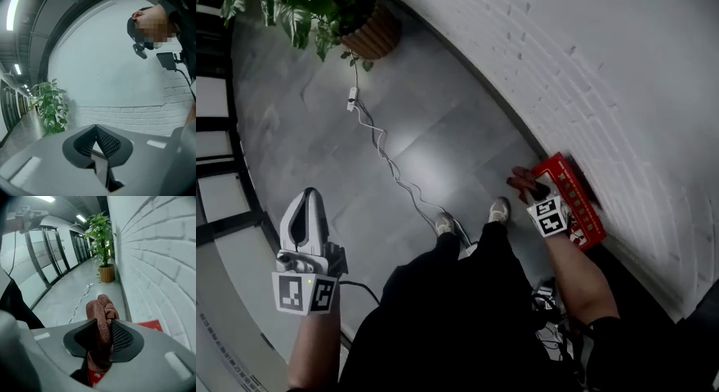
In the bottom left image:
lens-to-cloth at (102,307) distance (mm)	110
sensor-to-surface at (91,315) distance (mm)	115
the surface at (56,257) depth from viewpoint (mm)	2268
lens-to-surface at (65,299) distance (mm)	1232
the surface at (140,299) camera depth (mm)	326
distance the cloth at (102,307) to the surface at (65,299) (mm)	1351
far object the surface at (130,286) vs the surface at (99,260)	surface at (99,260)
